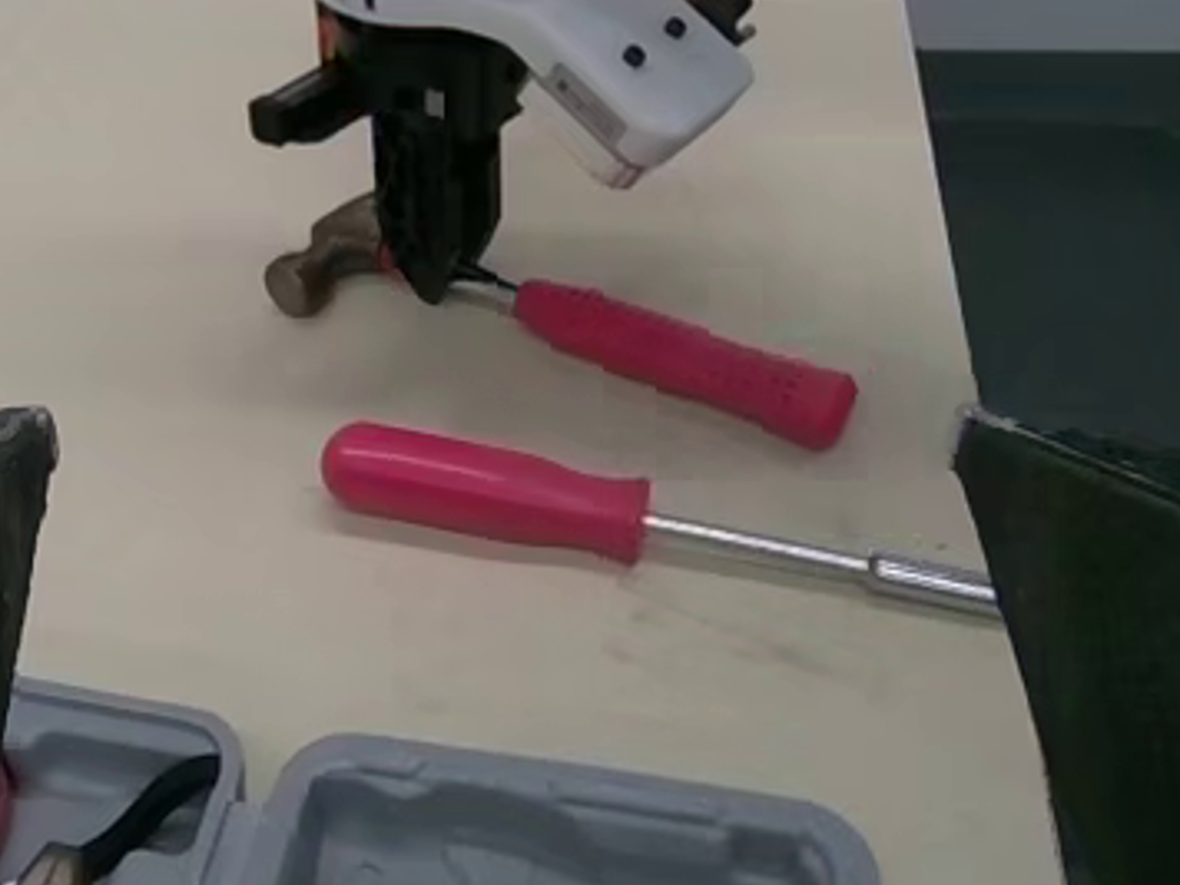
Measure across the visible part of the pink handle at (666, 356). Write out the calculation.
Real span ~ 9.7 cm
Endpoints: (516, 306), (846, 417)
Span in pixels = sqrt((846 - 516)**2 + (417 - 306)**2) = 348 px
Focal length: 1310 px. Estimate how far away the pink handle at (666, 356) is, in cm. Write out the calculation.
Depth = focal length * real span / span in pixels = 1310 * 9.7 / 348 = 36.5 cm
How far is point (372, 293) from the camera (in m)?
0.41
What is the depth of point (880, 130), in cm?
44.3
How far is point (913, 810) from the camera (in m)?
0.27
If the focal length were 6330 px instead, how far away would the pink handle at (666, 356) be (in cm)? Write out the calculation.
Depth = focal length * real span / span in pixels = 6330 * 9.7 / 348 = 176.4 cm
